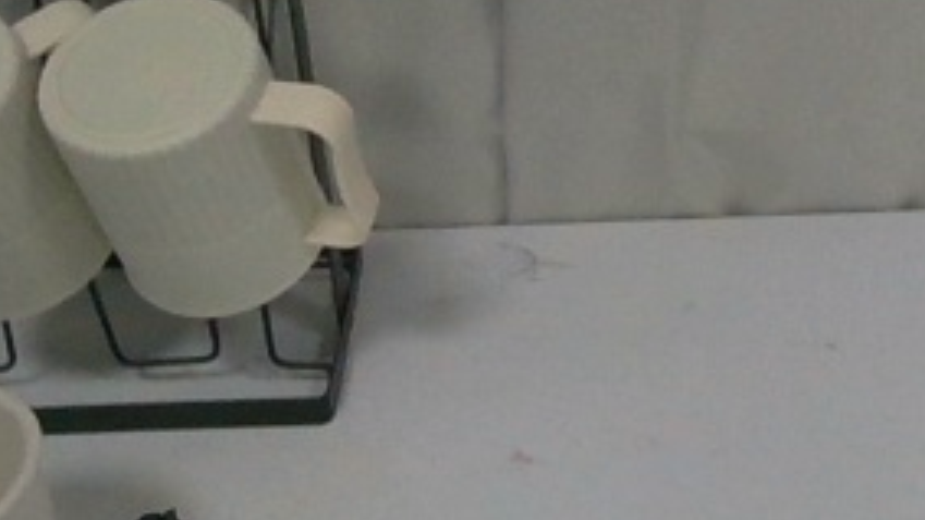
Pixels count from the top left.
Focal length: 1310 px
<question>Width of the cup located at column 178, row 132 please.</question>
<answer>approximately 3.3 inches</answer>
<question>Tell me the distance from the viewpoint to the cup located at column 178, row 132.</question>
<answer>approximately 16.4 inches</answer>
